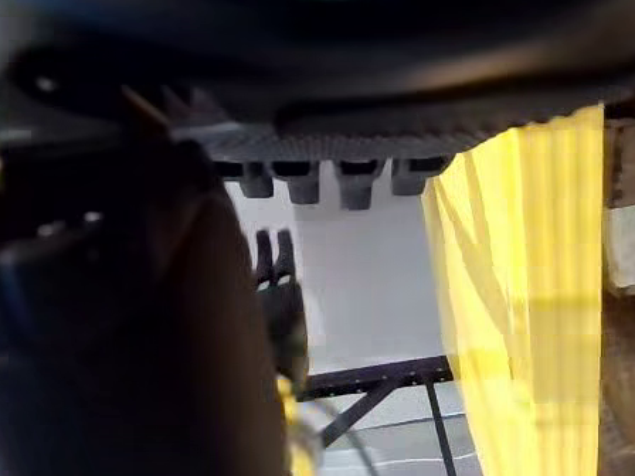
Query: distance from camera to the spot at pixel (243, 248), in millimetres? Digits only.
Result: 69
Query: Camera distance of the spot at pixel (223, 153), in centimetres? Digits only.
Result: 7.5
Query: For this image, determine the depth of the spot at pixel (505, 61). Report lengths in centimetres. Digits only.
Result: 5.5
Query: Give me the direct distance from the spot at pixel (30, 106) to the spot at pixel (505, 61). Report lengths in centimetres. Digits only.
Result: 5.9
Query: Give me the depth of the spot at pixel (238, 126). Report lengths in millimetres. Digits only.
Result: 59
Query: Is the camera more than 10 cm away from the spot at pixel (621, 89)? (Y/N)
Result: N
